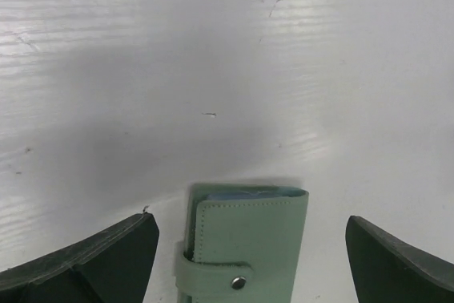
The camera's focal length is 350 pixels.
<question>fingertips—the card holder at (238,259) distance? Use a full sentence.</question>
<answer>From the end effector fingertips to the card holder at (238,259) it is 7.0 cm.</answer>
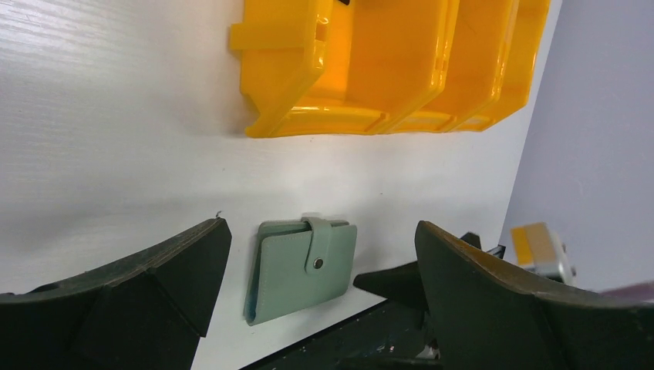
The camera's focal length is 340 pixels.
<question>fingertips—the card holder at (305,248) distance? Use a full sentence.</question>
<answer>From the end effector fingertips to the card holder at (305,248) it is 13.3 cm.</answer>
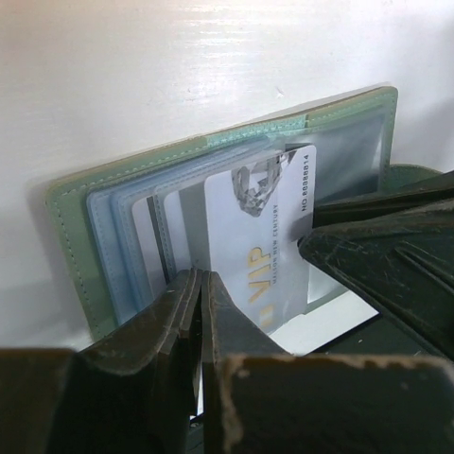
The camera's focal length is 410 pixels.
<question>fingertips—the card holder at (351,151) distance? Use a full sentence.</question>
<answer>From the end effector fingertips to the card holder at (351,151) it is 9.4 cm.</answer>
